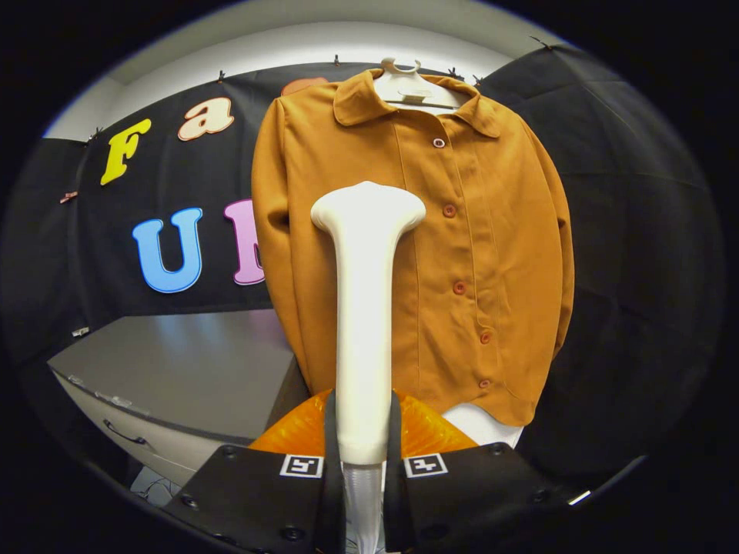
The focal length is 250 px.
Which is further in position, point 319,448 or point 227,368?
point 227,368

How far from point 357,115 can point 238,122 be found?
0.758 metres

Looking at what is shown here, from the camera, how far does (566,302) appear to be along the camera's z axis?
0.332 m

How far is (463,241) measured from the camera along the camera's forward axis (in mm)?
292

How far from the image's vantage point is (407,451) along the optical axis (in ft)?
0.241

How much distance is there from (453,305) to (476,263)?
0.066 m

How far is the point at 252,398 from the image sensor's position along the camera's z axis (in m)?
0.181

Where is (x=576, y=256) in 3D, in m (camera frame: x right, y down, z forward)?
(0.621, -0.079, 0.565)

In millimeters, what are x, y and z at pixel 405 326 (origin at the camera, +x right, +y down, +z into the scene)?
(44, 70, 303)

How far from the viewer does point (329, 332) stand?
10.63 inches

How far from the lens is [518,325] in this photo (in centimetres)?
30.9

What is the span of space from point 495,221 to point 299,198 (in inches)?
9.61

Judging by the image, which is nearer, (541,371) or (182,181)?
(541,371)

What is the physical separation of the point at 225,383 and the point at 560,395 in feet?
3.083

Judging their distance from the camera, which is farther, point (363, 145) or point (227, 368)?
point (363, 145)

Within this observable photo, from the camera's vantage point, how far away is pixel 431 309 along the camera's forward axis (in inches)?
11.88

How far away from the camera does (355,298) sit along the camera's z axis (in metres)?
0.137
